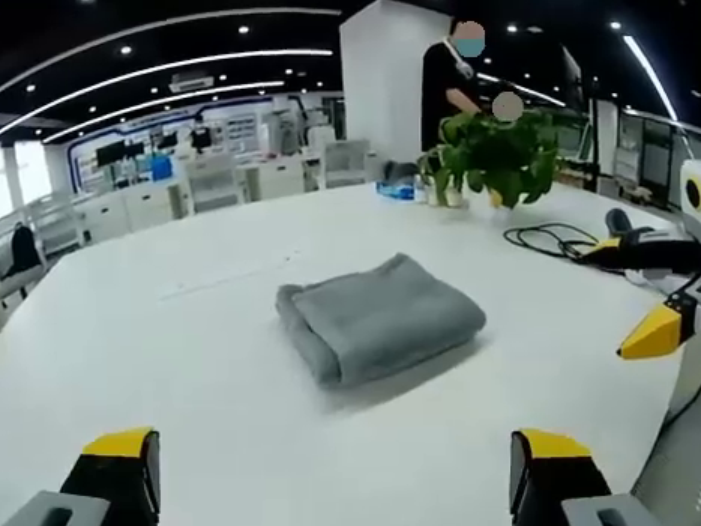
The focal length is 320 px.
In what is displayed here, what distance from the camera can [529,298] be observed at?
0.420 meters

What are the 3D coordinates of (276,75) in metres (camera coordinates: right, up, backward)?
(-1.438, 3.750, -5.443)

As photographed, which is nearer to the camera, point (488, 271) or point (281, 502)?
point (281, 502)

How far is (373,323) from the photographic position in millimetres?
318

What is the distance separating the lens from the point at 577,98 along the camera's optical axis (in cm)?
142.6

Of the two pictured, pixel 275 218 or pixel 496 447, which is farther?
pixel 275 218

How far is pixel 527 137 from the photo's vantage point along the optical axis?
0.635m

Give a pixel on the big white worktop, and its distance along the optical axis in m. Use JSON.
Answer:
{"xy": [224, 421], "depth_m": 0.246}

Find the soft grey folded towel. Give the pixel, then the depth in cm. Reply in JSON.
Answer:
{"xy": [382, 317], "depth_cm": 32.7}

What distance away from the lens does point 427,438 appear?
0.227m

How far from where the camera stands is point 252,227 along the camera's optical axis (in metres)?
0.813

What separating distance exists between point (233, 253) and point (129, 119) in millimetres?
6749

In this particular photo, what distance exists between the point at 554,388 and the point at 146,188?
10.099ft

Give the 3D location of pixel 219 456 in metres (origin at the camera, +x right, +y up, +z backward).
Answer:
(-0.109, -0.156, -0.211)

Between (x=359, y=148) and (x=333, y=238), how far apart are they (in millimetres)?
2552

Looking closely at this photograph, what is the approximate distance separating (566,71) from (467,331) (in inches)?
82.67

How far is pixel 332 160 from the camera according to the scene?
2920 mm

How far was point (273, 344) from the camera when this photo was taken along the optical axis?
352 millimetres

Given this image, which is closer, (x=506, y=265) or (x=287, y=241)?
(x=506, y=265)
